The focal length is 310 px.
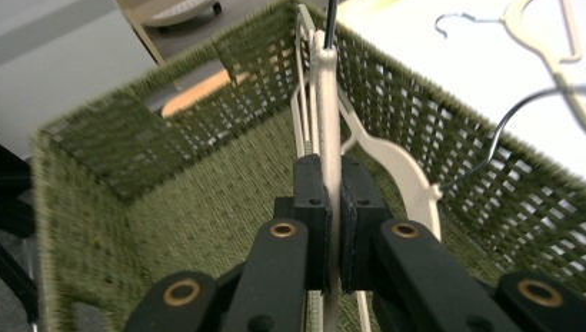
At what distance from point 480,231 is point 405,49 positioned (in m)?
0.258

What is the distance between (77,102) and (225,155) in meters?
1.209

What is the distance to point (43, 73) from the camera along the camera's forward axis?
43.93 inches

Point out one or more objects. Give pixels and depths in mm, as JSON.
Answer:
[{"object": "basket", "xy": [169, 206], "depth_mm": 328}]

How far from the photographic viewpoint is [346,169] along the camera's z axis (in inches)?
3.88

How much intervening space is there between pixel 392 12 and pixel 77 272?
47.7 cm

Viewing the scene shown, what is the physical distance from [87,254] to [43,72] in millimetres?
1240

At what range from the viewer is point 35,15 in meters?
1.015

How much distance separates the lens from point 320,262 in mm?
82

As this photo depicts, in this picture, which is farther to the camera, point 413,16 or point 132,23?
point 132,23

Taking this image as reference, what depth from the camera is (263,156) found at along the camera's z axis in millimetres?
338

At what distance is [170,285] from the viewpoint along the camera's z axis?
0.190 feet

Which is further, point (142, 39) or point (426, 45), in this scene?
point (142, 39)

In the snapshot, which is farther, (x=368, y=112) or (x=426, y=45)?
(x=426, y=45)

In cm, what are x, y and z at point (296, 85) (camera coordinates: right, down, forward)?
(0.4, -9.6, 36.8)

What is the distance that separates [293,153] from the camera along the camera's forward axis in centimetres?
33.3

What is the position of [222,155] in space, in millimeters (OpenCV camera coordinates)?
(-80, -12, 352)

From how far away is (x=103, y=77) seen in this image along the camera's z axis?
1.244 meters
